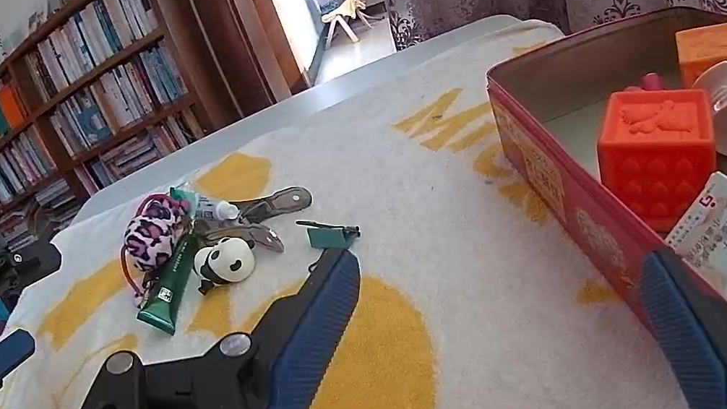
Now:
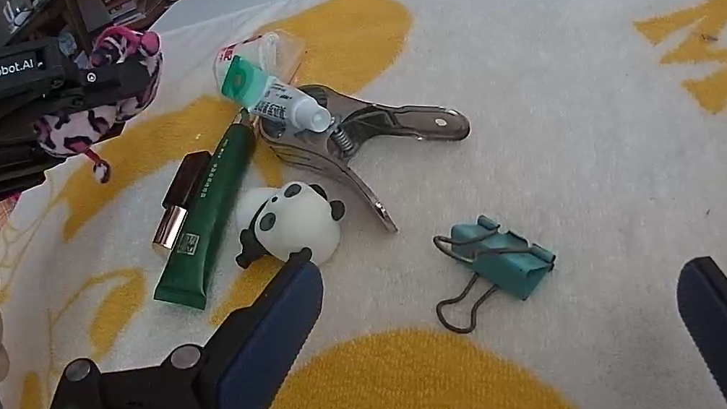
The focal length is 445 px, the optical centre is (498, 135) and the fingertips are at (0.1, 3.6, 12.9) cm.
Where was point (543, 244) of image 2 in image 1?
[353, 225]
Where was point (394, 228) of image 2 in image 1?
[281, 248]
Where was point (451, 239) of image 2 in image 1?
[310, 242]
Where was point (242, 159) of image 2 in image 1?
[191, 245]
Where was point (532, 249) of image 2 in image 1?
[347, 227]
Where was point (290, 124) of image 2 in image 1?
[216, 218]
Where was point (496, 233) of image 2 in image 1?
[330, 228]
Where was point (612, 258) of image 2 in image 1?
[386, 221]
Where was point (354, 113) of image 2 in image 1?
[249, 208]
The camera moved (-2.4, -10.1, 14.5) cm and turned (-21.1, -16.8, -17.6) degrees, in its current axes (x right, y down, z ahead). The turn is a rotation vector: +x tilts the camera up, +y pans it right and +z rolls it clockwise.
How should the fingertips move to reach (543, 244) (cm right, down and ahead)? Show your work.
Match in image 1: (353, 225)
Lens distortion: small
Corrected for the turn = (353, 225) rotated by (21.1, 16.8, 17.6) degrees = (493, 34)
Parallax in y = 34 - 244 = -210 px
Pixels from centre = 34 - 135 = -101 px
Depth = (focal length · move down - pixels from centre · move ahead) / parallax = (445 · (-10.1) - (-101) · 14.5) / (-210) = (-4494.5 - (-1464.5)) / (-210) = -3030 / (-210) = 14.4 cm
Right of the camera = (x - centre x) · depth / focal length = (543 - 498) · 14.4 / 445 = 1.5 cm
Down from the camera = (y - centre y) · depth / focal length = (244 - 135) · 14.4 / 445 = 3.5 cm
Offset = (right, down, depth) - fingertips = (1.5, 3.5, 14.4) - (0.1, 3.6, 12.9) = (1.4, -0.1, 1.5) cm
Between the fingers? maybe
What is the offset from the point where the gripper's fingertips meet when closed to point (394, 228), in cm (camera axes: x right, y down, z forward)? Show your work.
Match in image 1: (281, 248)
Lens distortion: significant, but it mostly cancels in the depth
Corrected for the turn = (281, 248) rotated by (21.1, 16.8, 17.6) degrees = (428, 35)
Parallax in y = 35 - 228 = -193 px
Pixels from centre = 35 - 135 = -100 px
Depth = (focal length · move down - pixels from centre · move ahead) / parallax = (445 · (-10.1) - (-100) · 14.5) / (-193) = (-4494.5 - (-1450)) / (-193) = -3044.5 / (-193) = 15.8 cm
Right of the camera = (x - centre x) · depth / focal length = (394 - 498) · 15.8 / 445 = -3.7 cm
Down from the camera = (y - centre y) · depth / focal length = (228 - 135) · 15.8 / 445 = 3.3 cm
Offset = (right, down, depth) - fingertips = (-3.7, 3.3, 15.8) - (0.1, 3.6, 12.9) = (-3.8, -0.3, 2.9) cm
Between the fingers? no
